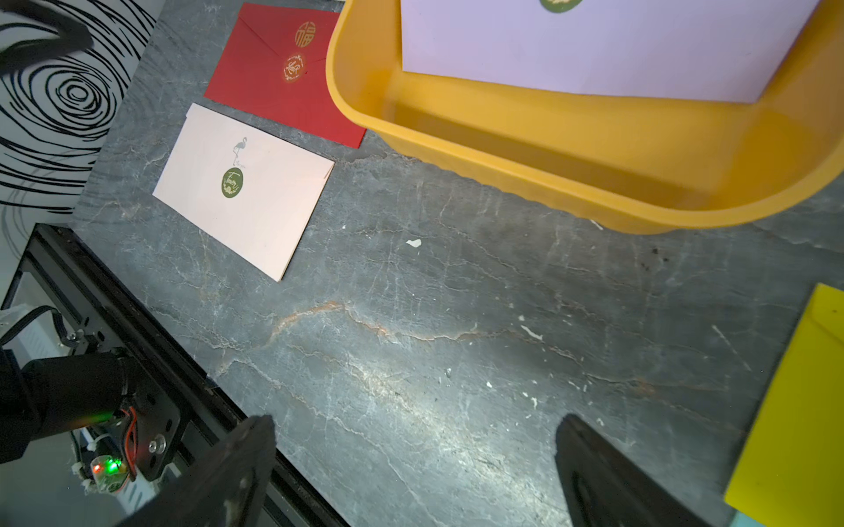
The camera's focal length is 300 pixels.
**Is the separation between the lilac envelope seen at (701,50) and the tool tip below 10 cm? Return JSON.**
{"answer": false}

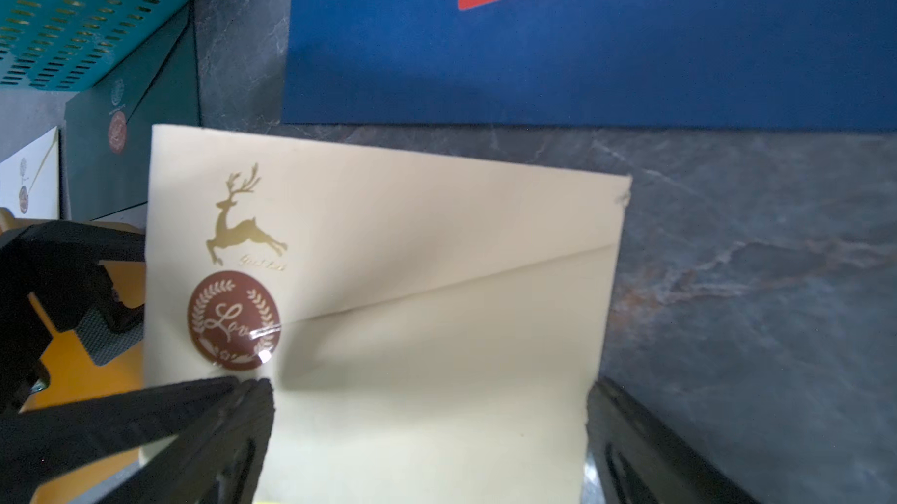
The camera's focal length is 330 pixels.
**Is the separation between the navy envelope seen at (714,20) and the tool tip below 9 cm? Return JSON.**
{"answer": false}

